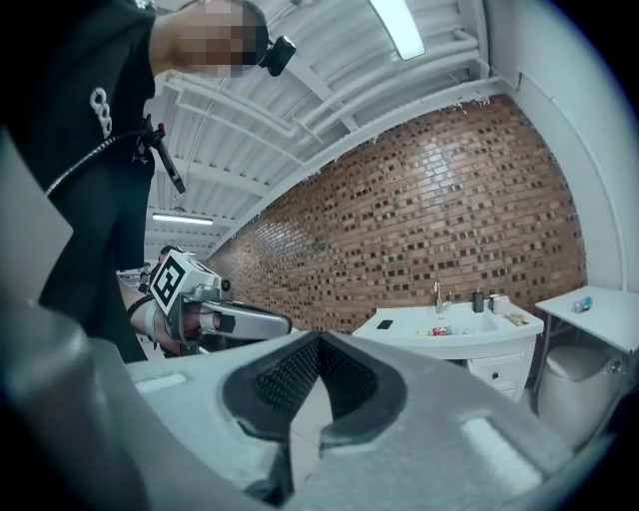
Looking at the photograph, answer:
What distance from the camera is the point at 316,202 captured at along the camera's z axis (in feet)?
5.700

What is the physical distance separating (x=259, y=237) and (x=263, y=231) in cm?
15.1

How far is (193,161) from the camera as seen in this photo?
1546mm

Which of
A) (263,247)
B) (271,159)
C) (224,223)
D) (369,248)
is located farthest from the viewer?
(224,223)

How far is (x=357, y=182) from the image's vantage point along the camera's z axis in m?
1.400

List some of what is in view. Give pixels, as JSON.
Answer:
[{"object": "cabinet", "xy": [495, 370]}]

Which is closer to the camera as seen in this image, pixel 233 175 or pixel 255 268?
pixel 233 175

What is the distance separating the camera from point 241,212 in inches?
128.85

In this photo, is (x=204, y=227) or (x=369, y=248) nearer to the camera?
(x=369, y=248)

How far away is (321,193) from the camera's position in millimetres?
1690

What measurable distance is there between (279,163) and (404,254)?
7.054 feet

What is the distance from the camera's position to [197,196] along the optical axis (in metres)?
2.338

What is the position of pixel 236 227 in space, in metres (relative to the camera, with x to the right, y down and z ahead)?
(-2.018, -0.654, 3.310)

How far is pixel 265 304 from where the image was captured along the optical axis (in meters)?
2.341

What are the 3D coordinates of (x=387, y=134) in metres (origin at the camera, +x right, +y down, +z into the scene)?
(0.675, -1.201, 1.194)

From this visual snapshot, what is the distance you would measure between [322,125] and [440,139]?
112.4 cm

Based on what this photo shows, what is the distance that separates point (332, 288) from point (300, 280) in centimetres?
49.7

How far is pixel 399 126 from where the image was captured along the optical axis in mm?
1110
